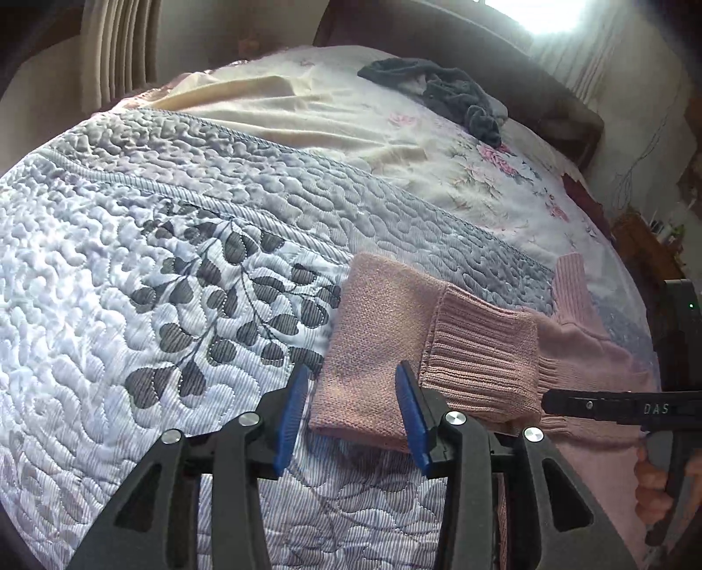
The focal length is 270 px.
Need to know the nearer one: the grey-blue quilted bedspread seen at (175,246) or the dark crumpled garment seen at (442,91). grey-blue quilted bedspread
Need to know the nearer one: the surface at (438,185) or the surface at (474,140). surface at (438,185)
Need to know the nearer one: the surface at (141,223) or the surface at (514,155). surface at (141,223)
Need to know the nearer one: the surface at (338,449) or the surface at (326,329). surface at (338,449)
